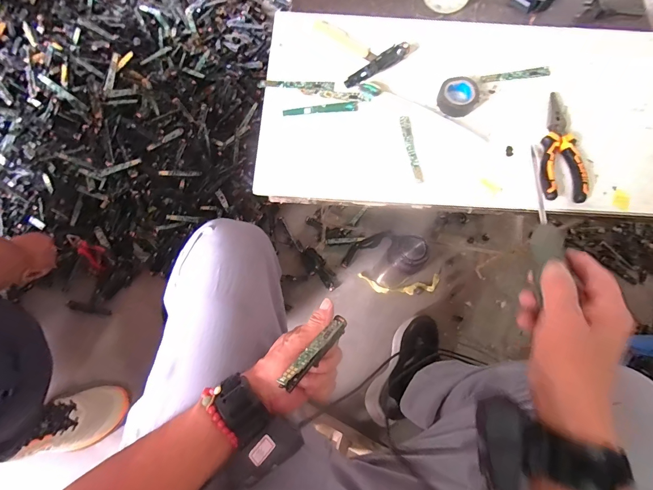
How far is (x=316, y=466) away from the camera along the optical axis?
0.363 m

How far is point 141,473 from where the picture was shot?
0.949ft

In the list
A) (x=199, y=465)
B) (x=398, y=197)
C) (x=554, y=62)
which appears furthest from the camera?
(x=554, y=62)

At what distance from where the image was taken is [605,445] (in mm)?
229

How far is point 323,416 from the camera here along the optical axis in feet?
2.374

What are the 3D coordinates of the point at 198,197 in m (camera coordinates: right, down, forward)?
(-0.323, -0.121, 0.839)

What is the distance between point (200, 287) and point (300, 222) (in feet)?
1.628

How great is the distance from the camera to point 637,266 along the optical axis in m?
0.823

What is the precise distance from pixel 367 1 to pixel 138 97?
58.9 cm

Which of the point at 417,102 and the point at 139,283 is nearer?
the point at 417,102

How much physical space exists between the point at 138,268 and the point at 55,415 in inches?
12.89

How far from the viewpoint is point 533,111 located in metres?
0.443

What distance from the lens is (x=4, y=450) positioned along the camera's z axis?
553mm

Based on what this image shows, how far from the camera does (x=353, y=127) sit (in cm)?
44.0

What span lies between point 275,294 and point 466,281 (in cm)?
58.5

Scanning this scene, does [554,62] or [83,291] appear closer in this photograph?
[554,62]

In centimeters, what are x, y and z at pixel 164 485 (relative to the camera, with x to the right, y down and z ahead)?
(-14.4, 21.3, 29.6)

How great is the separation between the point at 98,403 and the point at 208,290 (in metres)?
0.527

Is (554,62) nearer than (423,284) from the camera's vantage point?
Yes

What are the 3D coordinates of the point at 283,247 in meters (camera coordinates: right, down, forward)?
(-0.110, 0.006, 0.844)

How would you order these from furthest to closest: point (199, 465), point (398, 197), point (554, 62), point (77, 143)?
point (77, 143) → point (554, 62) → point (398, 197) → point (199, 465)

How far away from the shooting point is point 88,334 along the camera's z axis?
0.769 m

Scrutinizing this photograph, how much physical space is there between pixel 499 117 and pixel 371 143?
0.177 m
